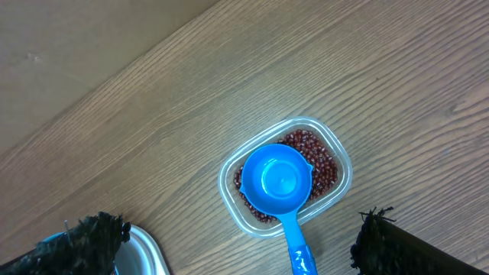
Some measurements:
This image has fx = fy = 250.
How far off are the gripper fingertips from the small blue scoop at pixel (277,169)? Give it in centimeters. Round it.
approximately 24 centimeters
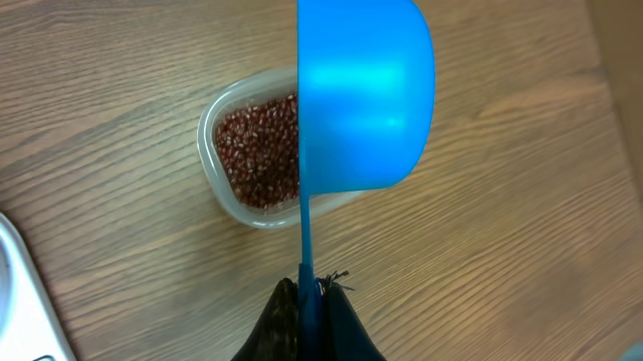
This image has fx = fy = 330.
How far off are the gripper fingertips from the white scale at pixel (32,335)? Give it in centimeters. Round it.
approximately 27 centimeters
